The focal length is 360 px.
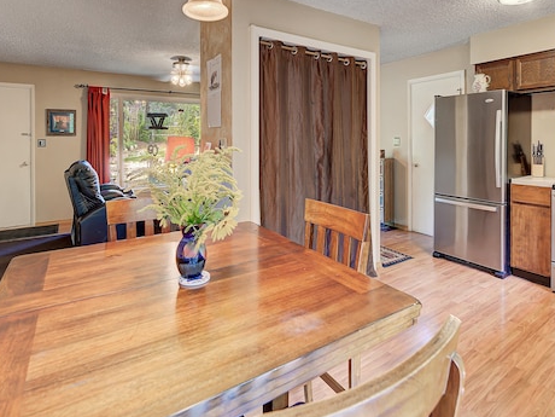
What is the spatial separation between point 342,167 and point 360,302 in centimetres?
255

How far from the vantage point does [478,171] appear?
136 inches

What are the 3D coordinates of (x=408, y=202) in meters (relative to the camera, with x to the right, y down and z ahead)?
(1.88, -0.09, 5.12)

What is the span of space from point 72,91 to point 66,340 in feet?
19.2

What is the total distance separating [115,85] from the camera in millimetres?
5811

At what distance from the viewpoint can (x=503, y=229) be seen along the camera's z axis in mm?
3340

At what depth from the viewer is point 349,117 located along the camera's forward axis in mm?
3444

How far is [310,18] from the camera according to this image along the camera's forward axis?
3067 mm

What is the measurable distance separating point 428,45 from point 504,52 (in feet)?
2.94

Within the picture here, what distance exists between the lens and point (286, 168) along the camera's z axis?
3.04 metres

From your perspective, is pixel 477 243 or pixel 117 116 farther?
pixel 117 116

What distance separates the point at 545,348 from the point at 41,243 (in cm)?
529

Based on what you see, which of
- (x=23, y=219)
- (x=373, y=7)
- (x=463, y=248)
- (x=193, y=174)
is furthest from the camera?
(x=23, y=219)

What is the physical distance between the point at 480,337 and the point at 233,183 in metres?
2.07

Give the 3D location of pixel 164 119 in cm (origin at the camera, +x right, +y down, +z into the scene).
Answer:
(-200, -159, 623)

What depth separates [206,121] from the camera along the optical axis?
314 cm

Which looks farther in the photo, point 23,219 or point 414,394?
point 23,219

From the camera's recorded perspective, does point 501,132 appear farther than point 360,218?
Yes

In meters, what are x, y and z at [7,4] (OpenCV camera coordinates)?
(-2.36, -1.79, 3.03)

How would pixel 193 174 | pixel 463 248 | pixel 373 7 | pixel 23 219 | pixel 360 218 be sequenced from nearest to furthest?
pixel 193 174
pixel 360 218
pixel 373 7
pixel 463 248
pixel 23 219

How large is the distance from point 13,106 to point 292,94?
4606mm

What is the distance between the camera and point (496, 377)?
1943mm

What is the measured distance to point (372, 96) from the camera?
11.7ft
